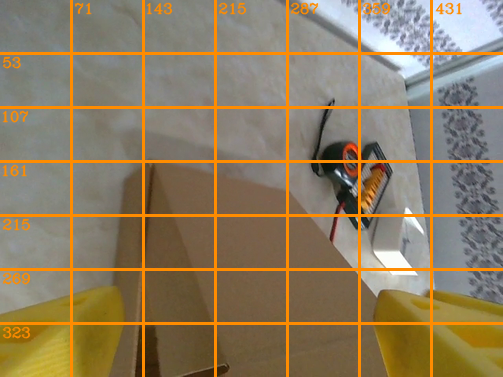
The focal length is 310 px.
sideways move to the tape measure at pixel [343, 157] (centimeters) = 12 right
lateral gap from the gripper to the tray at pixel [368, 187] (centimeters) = 18 right
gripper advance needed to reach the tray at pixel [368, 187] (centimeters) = 35
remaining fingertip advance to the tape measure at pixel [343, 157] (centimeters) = 31
